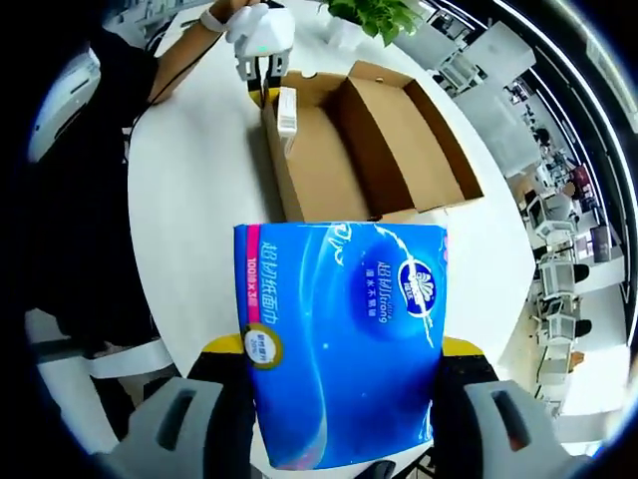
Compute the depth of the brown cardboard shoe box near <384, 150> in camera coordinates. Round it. about 29 centimetres
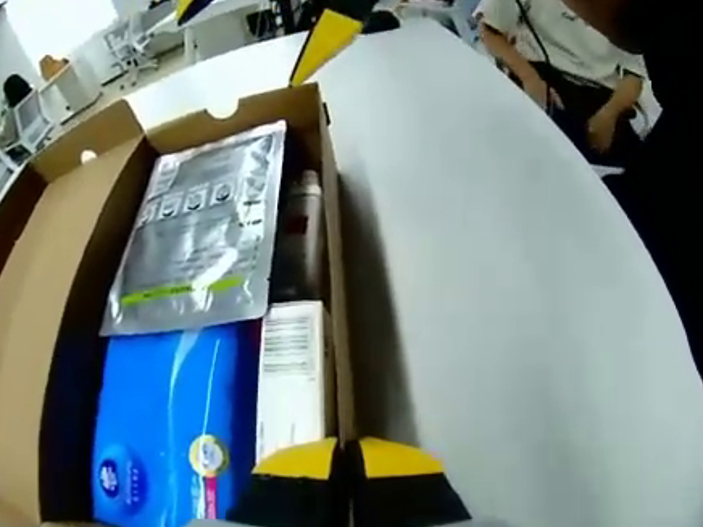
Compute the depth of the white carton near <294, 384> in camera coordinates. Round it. about 13 centimetres
